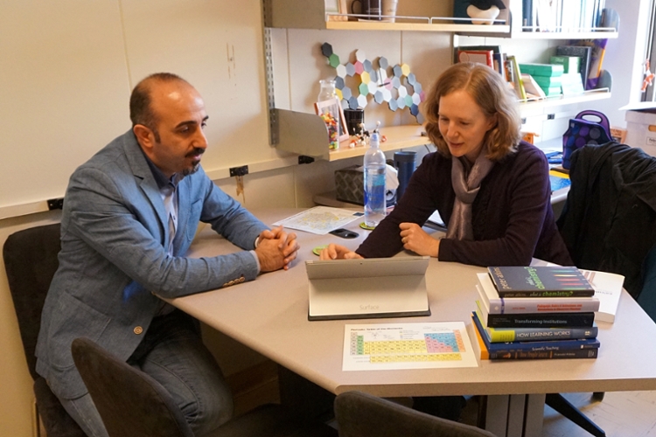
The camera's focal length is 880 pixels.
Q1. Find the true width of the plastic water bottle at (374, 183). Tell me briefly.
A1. Close to 0.06 metres.

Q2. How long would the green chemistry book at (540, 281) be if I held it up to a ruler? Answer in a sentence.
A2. That's around 0.21 metres.

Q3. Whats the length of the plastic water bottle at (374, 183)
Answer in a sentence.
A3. It comes to about 0.30 metres.

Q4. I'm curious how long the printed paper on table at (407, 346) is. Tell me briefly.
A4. 0.27 metres.

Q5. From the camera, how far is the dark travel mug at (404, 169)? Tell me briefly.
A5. Looks like 2.93 metres.

